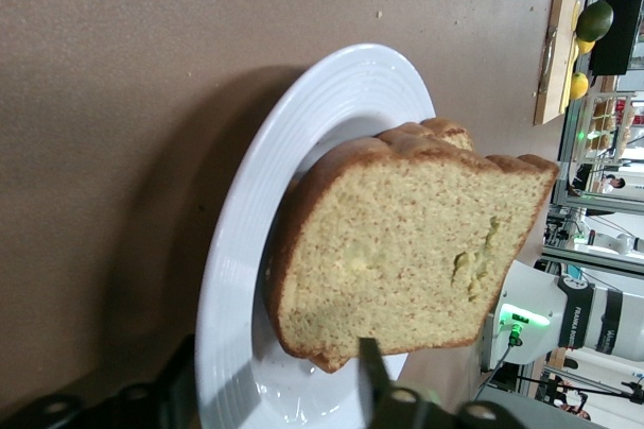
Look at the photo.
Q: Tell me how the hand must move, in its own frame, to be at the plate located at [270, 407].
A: 0.3 inches to the left, 1.0 inches down and 0.7 inches forward
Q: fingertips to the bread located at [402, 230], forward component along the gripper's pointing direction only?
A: 0.9 inches
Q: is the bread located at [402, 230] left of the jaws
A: No
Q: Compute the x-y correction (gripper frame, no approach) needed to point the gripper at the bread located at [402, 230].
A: 2.1 inches to the right and 2.1 inches up
